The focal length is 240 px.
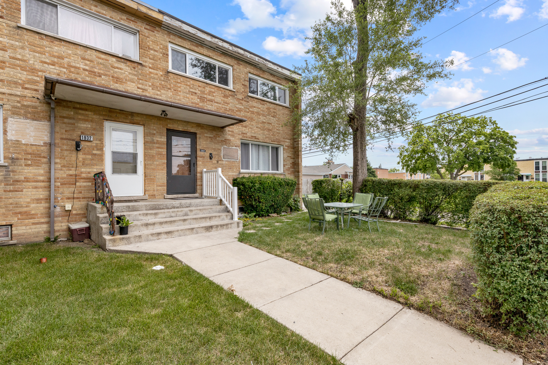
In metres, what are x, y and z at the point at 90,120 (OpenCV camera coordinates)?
(-4.88, -1.64, 6.48)

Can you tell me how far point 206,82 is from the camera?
886cm

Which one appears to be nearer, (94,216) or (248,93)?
(94,216)

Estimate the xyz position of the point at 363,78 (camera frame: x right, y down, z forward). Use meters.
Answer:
(3.18, -3.68, 8.65)

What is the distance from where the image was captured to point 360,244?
5.25 m

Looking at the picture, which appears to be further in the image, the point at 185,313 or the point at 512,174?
the point at 512,174

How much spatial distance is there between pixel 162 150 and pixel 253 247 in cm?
464

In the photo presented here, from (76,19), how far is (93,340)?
8.00 metres

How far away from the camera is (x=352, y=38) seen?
8.93 metres

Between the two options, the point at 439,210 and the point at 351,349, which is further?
the point at 439,210

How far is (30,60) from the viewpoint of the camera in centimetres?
574

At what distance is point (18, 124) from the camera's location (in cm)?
555

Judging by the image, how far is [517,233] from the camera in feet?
7.29

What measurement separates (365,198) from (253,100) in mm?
5994

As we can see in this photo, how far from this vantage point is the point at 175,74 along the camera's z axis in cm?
809

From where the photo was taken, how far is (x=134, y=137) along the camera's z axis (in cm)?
730

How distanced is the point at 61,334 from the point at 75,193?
5.21m

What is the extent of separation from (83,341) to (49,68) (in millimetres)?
6827

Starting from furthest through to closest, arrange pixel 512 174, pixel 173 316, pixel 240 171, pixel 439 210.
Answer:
pixel 512 174 > pixel 240 171 > pixel 439 210 > pixel 173 316

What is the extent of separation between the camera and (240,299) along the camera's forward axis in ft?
9.58

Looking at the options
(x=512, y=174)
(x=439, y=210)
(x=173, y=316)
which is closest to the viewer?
(x=173, y=316)

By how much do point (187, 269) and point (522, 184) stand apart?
21.7 ft

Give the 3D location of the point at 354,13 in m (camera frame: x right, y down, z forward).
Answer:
(2.91, -6.14, 8.84)
